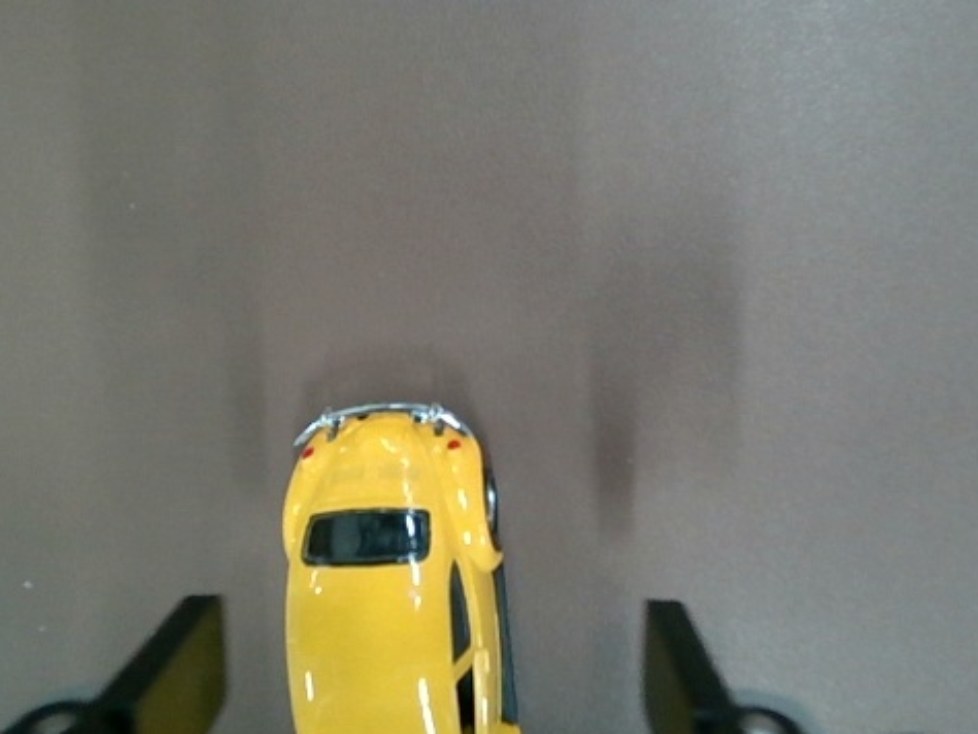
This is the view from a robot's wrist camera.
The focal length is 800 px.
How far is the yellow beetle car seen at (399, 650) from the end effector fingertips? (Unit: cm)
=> 1.4 centimeters
